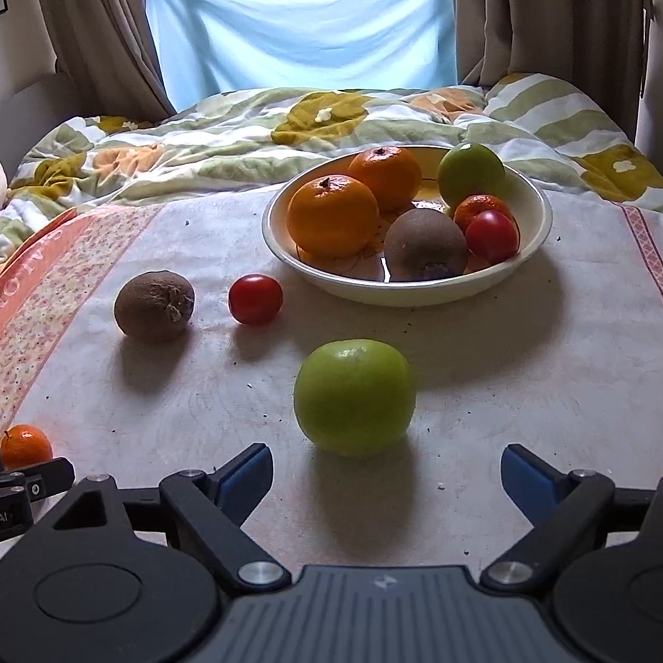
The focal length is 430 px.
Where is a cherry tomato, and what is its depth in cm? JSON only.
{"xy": [256, 299], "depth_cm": 24.4}
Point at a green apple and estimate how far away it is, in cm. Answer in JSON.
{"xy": [354, 398], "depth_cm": 16.7}
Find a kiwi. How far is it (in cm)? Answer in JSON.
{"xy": [152, 307], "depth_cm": 23.1}
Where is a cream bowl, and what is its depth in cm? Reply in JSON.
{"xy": [406, 293], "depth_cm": 22.2}
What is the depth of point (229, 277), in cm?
29.5
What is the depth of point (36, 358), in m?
0.257
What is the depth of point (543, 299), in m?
0.255
